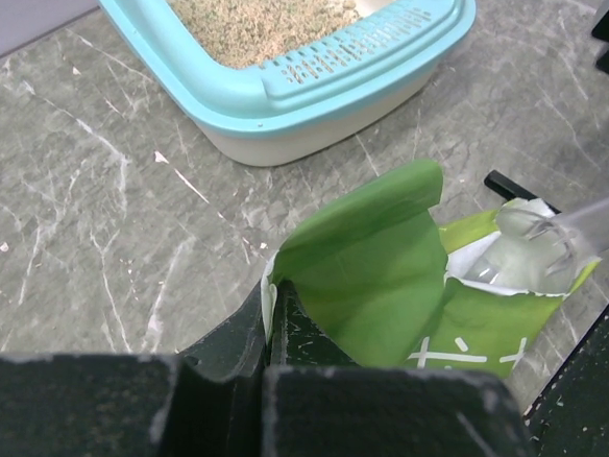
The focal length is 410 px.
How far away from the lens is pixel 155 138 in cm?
46.2

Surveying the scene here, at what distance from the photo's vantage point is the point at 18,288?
375 mm

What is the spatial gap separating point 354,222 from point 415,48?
30.5 centimetres

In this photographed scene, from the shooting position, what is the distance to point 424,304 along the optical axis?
170mm

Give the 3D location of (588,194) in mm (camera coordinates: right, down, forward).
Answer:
(289, -34, 419)

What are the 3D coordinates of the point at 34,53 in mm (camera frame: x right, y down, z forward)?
(-361, -234, 538)

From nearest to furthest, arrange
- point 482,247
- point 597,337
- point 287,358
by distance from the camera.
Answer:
1. point 287,358
2. point 482,247
3. point 597,337

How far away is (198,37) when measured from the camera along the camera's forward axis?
0.54m

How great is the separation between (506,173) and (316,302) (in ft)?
1.17

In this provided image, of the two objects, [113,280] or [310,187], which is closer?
[113,280]

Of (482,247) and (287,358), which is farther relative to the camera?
(482,247)

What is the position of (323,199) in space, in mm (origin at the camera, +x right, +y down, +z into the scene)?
(19, -29, 419)

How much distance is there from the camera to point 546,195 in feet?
1.37

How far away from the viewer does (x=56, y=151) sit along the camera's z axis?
1.494 ft

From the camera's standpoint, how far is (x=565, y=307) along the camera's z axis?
1.184 ft

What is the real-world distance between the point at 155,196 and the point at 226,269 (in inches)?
4.60

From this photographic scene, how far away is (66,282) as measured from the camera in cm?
37.7

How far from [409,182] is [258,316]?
69 millimetres

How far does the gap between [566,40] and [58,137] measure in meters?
0.64

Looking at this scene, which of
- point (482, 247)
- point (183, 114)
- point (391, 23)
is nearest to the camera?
point (482, 247)

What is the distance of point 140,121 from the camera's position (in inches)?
18.72

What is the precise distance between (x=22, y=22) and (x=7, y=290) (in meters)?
0.41

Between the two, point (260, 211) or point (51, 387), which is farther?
point (260, 211)
